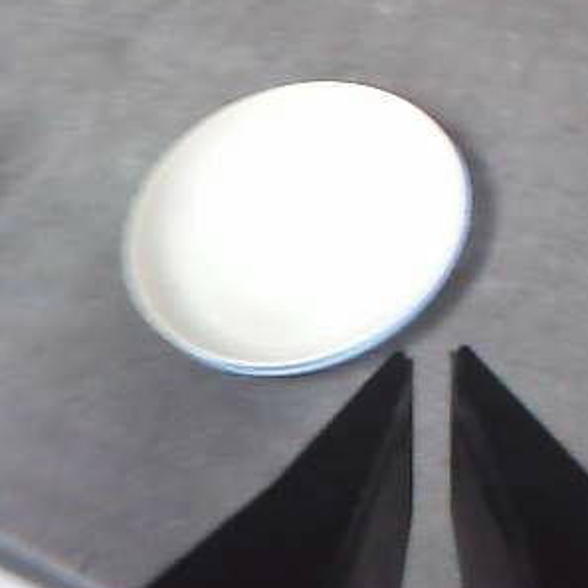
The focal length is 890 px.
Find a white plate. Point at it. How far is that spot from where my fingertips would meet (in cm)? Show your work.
Where the fingertips would meet: pixel (434, 380), depth ≈ 12.3 cm
White plate: pixel (299, 226), depth ≈ 54.9 cm
Forward = object depth - fingertip depth = 54.9 - 12.3 = 42.6 cm
Right of the fingertips ≈ -8.0 cm
Down from the fingertips ≈ 0.8 cm
Straight-line distance = √(forward² + right² + down²) = √(42.6² + (-8.0)² + 0.8²) = 43.4 cm
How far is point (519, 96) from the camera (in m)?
0.59
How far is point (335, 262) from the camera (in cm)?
52.7
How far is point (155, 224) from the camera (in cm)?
56.8
